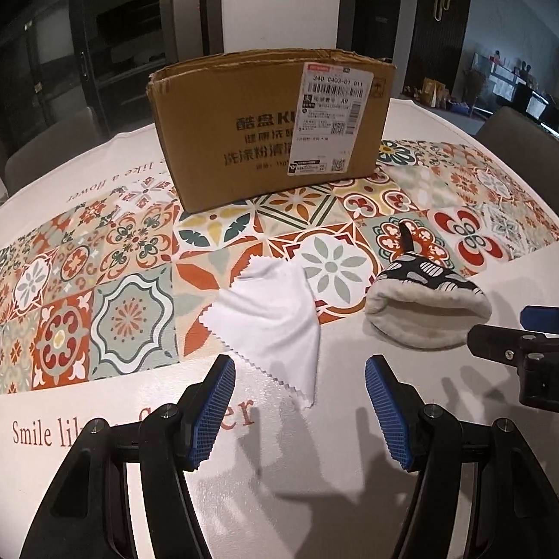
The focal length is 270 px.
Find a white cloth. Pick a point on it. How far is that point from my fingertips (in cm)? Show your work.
Where the fingertips would meet: at (299, 361), depth ≈ 13.1 cm
White cloth: at (265, 317), depth ≈ 19.1 cm
Ahead = object depth - fingertip depth = 19.1 - 13.1 = 6.0 cm
Right of the fingertips ≈ -2.5 cm
Down from the fingertips ≈ -1.7 cm
Distance = √(ahead² + right² + down²) = √(6.0² + (-2.5)² + (-1.7)²) = 6.7 cm
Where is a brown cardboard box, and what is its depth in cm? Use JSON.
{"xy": [225, 113], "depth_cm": 18.0}
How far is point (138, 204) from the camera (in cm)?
27.6
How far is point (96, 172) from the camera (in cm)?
34.2
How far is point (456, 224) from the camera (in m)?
0.266
